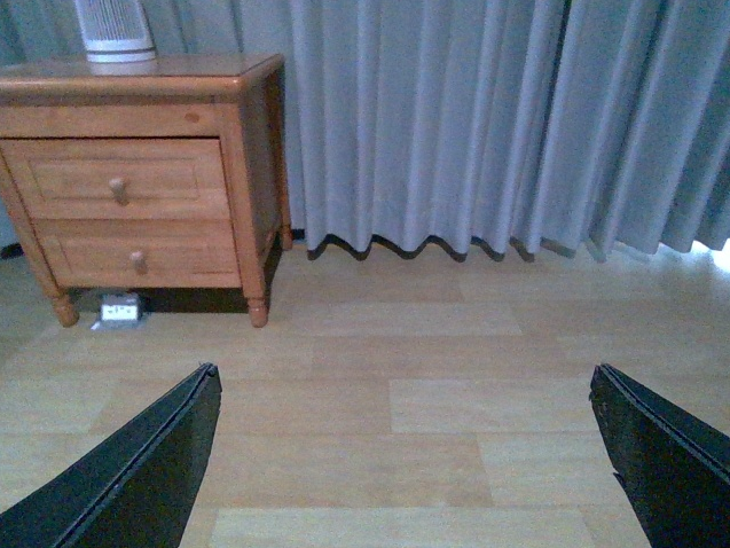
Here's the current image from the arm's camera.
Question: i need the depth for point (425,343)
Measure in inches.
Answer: 37.2

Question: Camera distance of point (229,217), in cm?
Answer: 83.5

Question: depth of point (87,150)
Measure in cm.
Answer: 77.7

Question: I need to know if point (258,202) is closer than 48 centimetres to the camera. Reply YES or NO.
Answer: NO

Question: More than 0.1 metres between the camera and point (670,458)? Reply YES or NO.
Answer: NO

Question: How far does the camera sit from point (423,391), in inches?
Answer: 32.6

